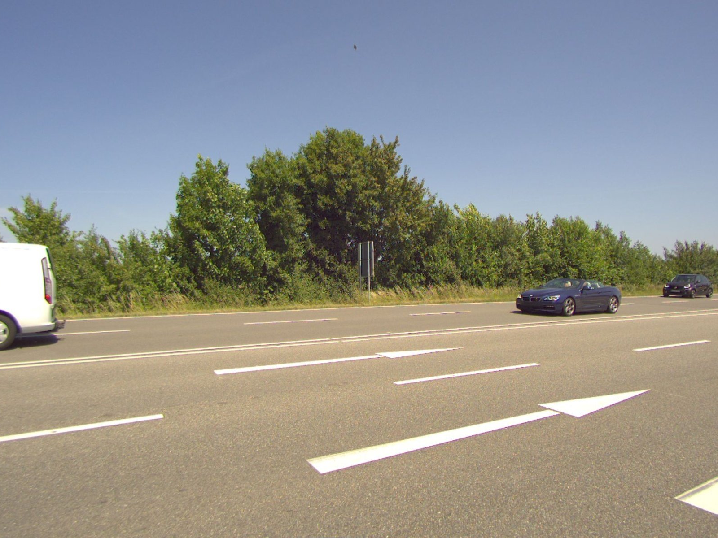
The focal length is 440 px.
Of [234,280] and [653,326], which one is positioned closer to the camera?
[653,326]

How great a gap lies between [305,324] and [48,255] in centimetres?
601

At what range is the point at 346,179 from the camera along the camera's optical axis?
23.1 meters

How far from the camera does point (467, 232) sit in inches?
1179

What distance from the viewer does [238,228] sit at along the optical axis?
70.3ft

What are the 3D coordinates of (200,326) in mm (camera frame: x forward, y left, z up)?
(11249, 4130, -1426)

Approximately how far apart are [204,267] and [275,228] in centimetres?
441

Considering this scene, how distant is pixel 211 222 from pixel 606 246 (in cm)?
3263

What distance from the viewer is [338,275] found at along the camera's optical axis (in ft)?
79.4

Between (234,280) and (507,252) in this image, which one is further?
(507,252)

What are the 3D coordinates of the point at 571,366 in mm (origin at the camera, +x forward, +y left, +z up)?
(7189, -3361, -1488)

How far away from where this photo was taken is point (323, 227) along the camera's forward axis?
77.3ft

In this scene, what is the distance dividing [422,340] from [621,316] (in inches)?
368

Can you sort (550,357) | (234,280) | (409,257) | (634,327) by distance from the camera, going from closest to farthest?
(550,357) < (634,327) < (234,280) < (409,257)

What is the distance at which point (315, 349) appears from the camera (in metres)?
8.23

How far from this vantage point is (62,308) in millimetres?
8558

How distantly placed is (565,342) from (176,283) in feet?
54.9

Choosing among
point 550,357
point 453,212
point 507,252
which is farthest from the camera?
point 453,212

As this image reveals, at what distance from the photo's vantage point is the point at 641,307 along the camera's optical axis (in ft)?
62.5

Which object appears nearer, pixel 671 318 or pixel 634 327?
pixel 634 327

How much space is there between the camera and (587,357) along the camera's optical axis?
308 inches

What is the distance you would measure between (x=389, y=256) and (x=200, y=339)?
57.5ft

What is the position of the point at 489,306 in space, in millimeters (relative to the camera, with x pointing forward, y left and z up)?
(17924, -5193, -1460)
